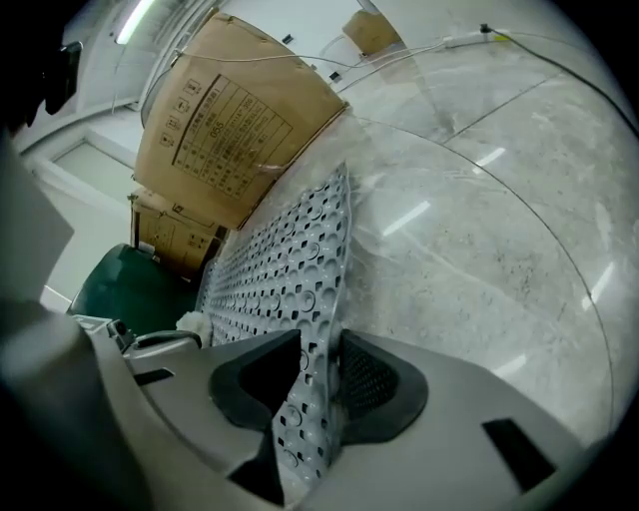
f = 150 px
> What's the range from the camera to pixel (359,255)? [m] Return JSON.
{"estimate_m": 0.119}
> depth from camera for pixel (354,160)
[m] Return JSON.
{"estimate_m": 0.183}
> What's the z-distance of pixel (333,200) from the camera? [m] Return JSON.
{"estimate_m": 0.171}
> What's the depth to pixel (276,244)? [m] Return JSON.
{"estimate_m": 0.235}
